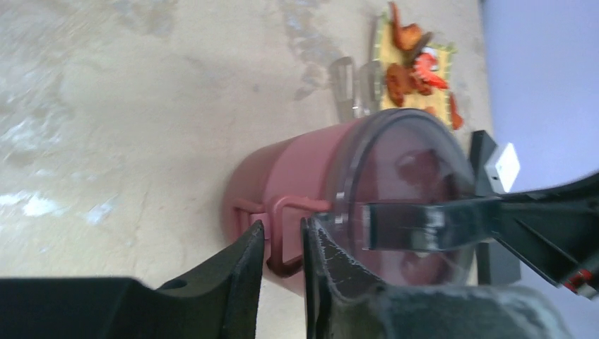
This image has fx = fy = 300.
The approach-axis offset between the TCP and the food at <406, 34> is 39.6 cm.
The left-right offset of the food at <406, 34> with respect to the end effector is 17.0 cm to the right.
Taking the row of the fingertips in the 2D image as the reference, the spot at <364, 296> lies below it.
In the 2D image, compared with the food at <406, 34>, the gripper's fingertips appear lower.
